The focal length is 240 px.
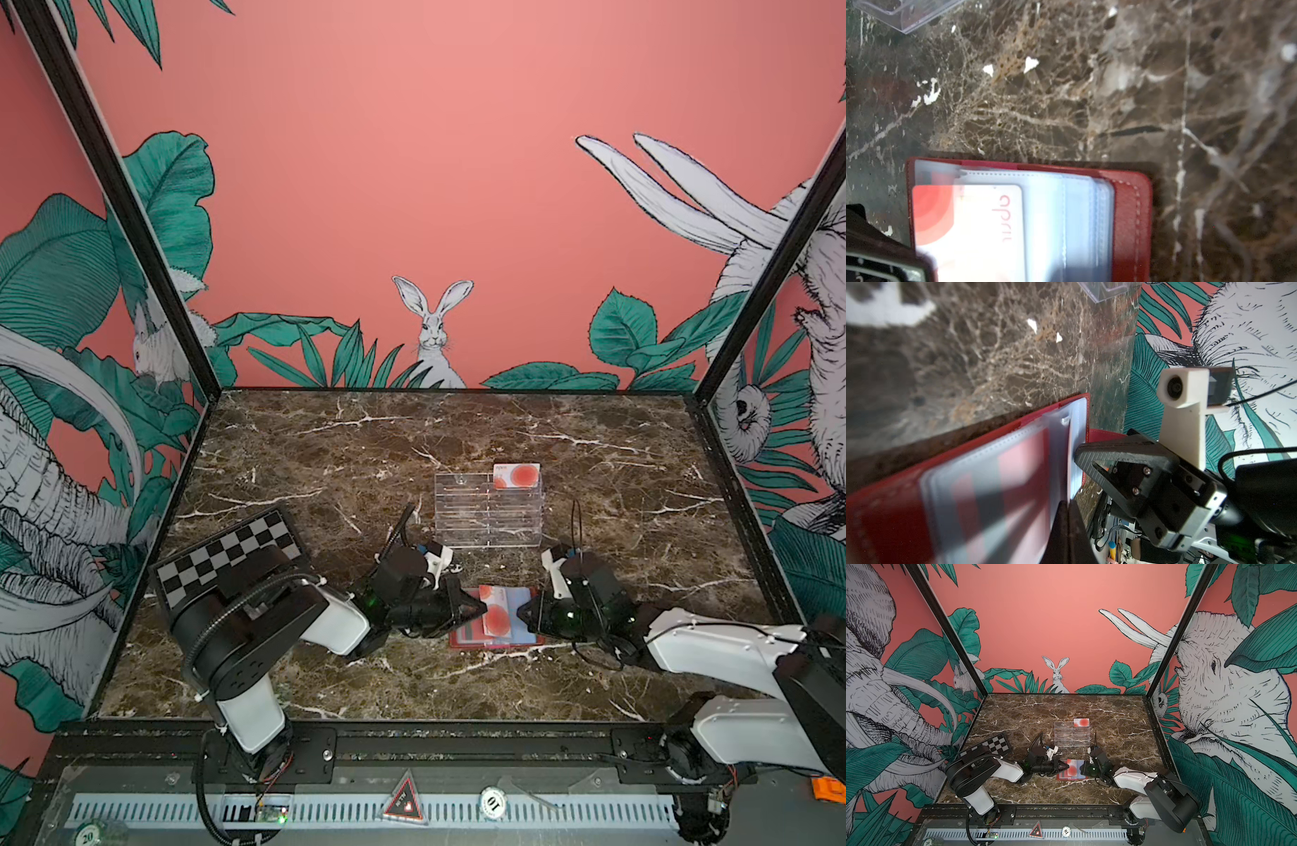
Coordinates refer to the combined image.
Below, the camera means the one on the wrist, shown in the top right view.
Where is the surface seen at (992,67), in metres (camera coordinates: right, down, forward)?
(-0.041, -0.035, 0.120)

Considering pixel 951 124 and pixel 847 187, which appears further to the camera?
pixel 847 187

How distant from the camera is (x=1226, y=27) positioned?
0.240ft

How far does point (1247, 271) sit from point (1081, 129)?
0.207 ft

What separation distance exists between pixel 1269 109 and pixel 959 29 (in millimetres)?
142

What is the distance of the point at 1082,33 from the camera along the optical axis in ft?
0.31

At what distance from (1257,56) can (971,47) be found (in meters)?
0.12

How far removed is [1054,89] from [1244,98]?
0.203 feet

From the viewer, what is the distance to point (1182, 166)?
7.7 centimetres

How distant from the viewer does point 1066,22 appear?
99 mm

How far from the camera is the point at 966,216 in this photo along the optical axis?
104mm

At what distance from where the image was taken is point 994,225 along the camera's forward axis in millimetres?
99

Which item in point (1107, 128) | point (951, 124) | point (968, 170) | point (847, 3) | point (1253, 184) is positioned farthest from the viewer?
point (847, 3)

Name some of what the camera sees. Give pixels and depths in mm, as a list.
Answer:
- white card (977, 235): 101 mm

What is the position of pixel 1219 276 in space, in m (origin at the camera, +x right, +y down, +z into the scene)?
(0.042, 0.036, 0.071)

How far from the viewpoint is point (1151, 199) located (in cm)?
8.0

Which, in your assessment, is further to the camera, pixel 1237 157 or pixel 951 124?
pixel 951 124

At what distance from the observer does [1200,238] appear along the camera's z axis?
0.242ft
